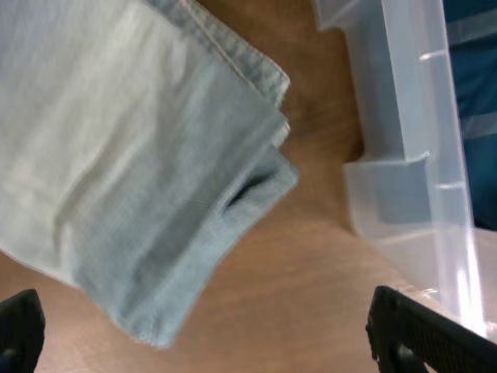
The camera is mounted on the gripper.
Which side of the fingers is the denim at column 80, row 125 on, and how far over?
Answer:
0.088 metres left.
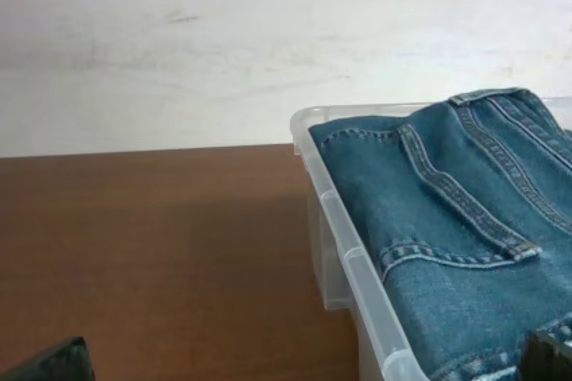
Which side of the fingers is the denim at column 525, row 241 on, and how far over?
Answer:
0.106 metres right.
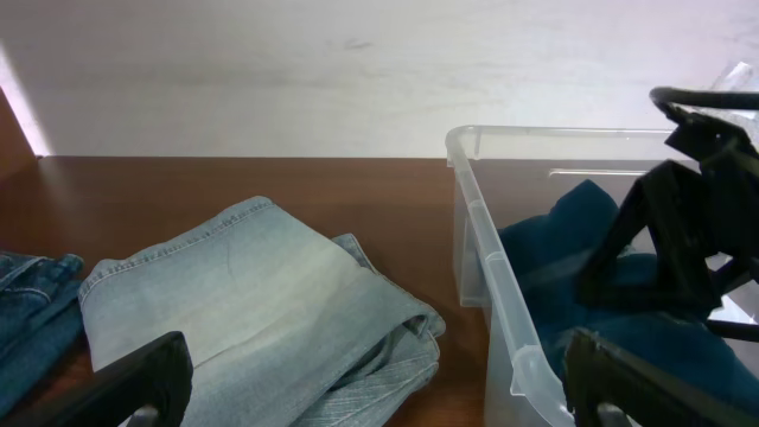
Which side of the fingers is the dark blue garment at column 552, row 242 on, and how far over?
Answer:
0.131 metres right.
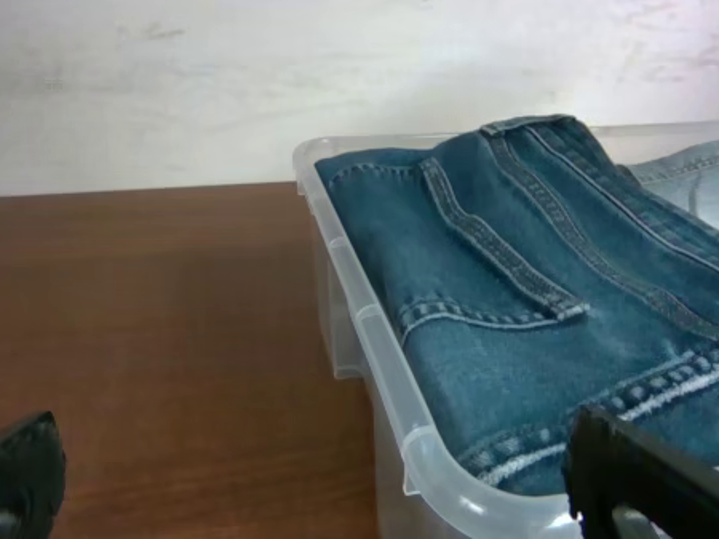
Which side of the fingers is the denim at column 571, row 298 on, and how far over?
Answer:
0.104 metres right.
